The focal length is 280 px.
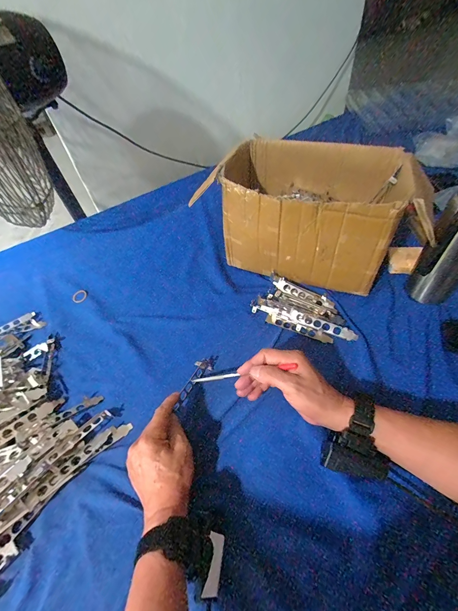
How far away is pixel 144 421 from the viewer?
0.434 meters

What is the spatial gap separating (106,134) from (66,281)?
1.820 ft

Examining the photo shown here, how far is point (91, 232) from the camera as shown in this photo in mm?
771

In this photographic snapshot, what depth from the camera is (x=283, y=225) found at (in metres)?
0.466

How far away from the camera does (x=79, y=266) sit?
0.677 meters

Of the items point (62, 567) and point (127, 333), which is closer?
point (62, 567)

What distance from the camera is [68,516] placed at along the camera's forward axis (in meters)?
0.368

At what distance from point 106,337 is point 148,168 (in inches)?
28.01

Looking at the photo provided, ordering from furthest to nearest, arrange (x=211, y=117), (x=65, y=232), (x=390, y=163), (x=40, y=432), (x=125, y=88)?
(x=211, y=117)
(x=125, y=88)
(x=65, y=232)
(x=390, y=163)
(x=40, y=432)

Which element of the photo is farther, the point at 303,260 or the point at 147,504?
the point at 303,260

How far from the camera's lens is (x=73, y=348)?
53.4 centimetres

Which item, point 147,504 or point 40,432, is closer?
point 147,504

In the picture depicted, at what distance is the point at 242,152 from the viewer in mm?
597

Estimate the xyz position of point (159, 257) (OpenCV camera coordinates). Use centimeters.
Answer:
(-16.3, -11.3, 66.9)

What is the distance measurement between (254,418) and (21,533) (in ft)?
1.075

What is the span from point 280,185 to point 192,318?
35.0 cm

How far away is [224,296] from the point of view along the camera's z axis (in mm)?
575

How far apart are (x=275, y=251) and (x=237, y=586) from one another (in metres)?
0.466

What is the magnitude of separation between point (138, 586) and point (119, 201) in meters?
1.104

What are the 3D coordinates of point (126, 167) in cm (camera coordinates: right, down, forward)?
(-35.8, -48.3, 99.7)

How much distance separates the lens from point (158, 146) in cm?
107.9

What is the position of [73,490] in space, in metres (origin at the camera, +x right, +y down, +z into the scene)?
(-0.210, 0.250, 0.384)

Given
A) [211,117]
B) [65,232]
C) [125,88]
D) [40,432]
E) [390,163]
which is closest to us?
[40,432]
